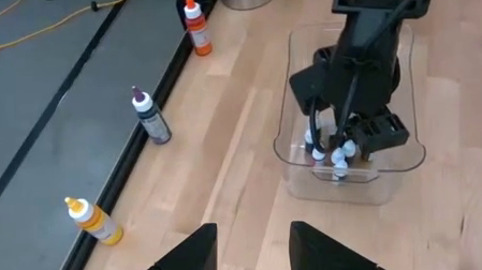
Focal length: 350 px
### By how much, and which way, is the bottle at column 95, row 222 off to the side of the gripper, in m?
Left 0.183m.

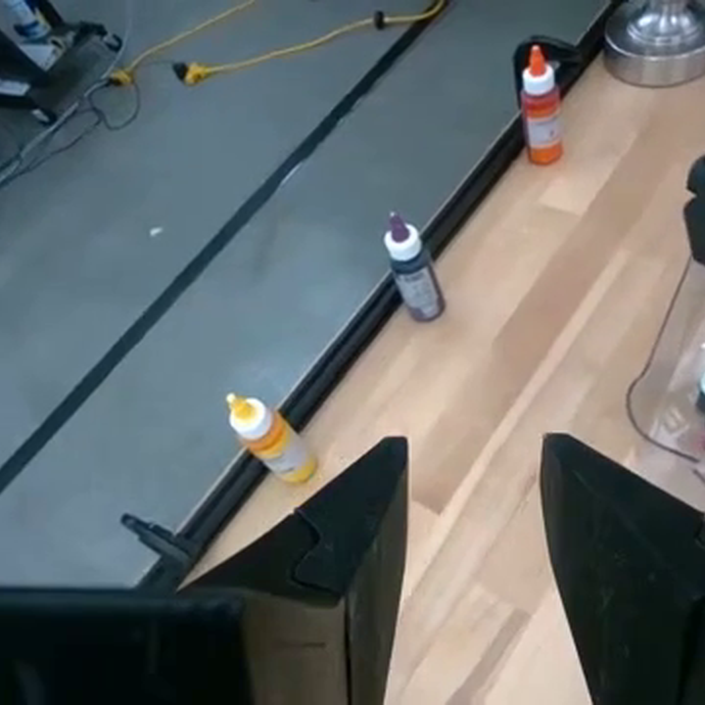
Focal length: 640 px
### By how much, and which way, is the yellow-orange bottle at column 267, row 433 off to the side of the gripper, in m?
Left 0.108m.

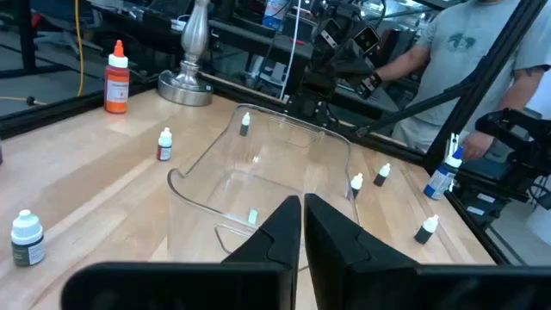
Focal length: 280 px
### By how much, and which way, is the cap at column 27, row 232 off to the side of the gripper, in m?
Left 0.201m.

